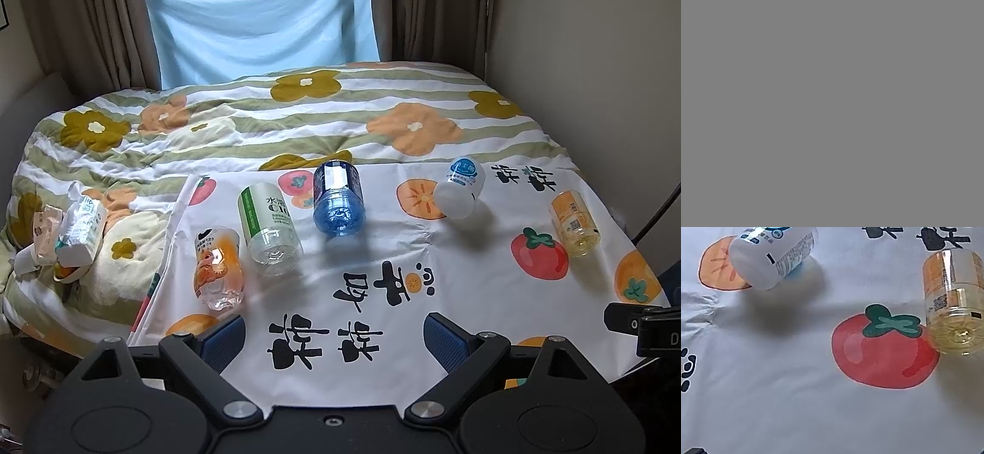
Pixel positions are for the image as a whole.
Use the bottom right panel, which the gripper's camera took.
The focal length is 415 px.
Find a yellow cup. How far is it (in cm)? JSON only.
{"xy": [956, 301], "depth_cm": 32.6}
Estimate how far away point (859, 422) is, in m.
0.333
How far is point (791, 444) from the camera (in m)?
0.323
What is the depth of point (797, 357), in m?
0.367
